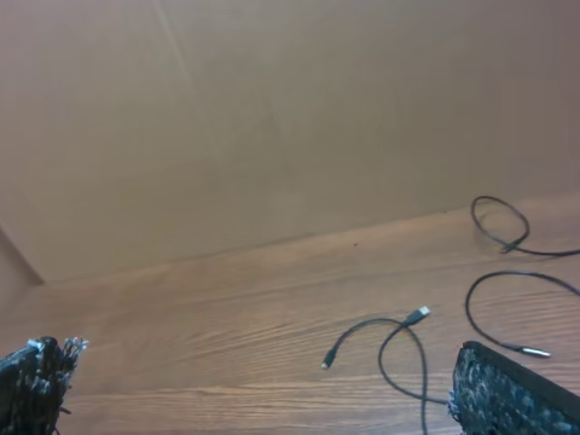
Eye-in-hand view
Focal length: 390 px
Is the spot at <27, 361> at a shallower depth than the spot at <554, 204>? Answer yes or no.
yes
The plain wall seen at <245, 110> to the spot at <554, 204>, how far? A rough figure will do. Use a full sentence.
Measured in 3D, the distance from the plain wall seen at <245, 110> to the spot at <554, 204> is 0.62 metres.
How long would a straight line from the spot at <508, 174> to the spot at <309, 272> be? A rough figure will do. Use a full sentence.
The straight-line distance between the spot at <508, 174> and the spot at <309, 272> is 0.44 metres.
0.6 metres: is the plain wall seen at <245, 110> farther than that from the camera? Answer yes or no.
yes
